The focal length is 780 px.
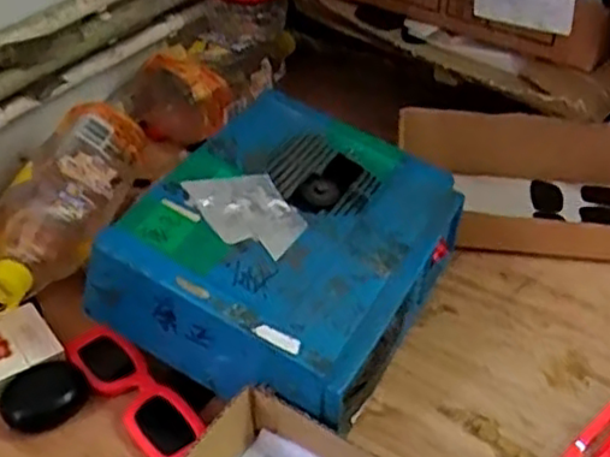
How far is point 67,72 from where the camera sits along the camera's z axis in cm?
75.9

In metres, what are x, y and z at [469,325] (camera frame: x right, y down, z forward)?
(0.136, 0.080, 0.641)

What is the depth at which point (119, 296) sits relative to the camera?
528mm

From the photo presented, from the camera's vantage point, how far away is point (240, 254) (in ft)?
1.75

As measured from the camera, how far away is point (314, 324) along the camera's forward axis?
19.52 inches

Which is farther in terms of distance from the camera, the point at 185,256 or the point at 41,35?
the point at 41,35

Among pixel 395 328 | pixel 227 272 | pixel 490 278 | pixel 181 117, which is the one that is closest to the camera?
pixel 227 272

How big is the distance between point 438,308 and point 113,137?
31.2 cm

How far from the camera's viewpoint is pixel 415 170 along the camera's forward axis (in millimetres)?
630

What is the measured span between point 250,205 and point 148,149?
0.640ft

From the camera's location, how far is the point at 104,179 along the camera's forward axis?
2.109ft

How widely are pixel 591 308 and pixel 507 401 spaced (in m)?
0.13

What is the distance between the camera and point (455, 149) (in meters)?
0.77

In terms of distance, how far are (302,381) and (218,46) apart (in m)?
0.46

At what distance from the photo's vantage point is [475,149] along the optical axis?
2.518 feet

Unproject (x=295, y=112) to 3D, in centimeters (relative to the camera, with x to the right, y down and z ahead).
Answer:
(-0.8, -9.3, 62.5)

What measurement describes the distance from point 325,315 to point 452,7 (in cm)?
45.1

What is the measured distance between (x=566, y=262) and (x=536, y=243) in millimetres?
32

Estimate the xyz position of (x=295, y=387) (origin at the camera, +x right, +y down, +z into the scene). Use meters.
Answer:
(-0.006, 0.100, 0.491)

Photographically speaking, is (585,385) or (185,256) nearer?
(185,256)

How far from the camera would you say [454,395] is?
1.915 ft

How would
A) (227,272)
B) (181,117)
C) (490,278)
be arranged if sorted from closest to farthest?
(227,272) → (490,278) → (181,117)

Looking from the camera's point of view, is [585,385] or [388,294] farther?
[585,385]
